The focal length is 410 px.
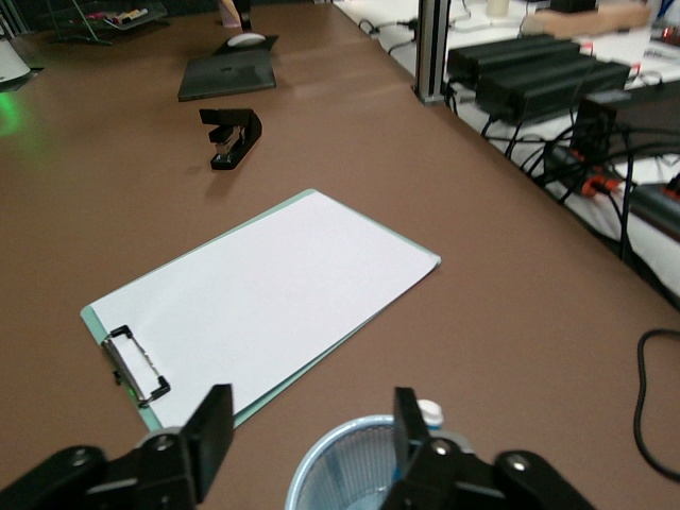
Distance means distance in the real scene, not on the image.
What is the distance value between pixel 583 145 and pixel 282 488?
0.533 meters

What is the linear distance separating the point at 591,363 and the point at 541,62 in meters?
0.655

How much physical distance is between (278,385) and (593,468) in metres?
0.229

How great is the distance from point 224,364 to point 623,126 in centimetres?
52.8

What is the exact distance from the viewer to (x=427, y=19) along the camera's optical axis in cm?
71.2

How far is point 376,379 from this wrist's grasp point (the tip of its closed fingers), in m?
0.177

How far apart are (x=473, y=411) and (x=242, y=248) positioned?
0.973 ft

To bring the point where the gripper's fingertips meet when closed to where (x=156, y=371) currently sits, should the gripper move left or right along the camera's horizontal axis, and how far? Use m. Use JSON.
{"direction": "left", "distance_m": 0.147}

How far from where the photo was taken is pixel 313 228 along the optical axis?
49.2 centimetres

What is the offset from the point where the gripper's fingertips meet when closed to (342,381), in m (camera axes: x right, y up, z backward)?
(0.011, -0.041, -0.168)

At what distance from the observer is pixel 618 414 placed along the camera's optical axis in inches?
11.66

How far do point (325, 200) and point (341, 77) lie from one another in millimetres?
514

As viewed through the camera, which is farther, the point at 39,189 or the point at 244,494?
the point at 39,189

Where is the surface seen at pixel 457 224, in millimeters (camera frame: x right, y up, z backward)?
(135, 38, -482)

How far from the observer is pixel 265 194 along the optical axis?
0.560 meters

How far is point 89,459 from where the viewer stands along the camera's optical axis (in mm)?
104

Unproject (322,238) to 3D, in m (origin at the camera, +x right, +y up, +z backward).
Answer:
(-0.023, 0.021, -0.476)

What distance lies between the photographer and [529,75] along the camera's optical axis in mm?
708

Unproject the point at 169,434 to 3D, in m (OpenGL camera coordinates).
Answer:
(-0.050, -0.051, -0.117)

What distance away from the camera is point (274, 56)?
109.1cm

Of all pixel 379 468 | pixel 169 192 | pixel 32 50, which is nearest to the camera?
pixel 379 468

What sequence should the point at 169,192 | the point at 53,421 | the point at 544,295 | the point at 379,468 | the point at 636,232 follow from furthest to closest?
the point at 169,192, the point at 636,232, the point at 544,295, the point at 53,421, the point at 379,468

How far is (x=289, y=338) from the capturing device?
0.367m

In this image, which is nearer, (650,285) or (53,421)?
(53,421)

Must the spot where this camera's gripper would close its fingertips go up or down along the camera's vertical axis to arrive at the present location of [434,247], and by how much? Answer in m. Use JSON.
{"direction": "up", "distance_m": 0.070}

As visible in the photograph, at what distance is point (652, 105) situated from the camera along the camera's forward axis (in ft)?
1.774

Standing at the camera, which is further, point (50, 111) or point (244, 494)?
point (50, 111)
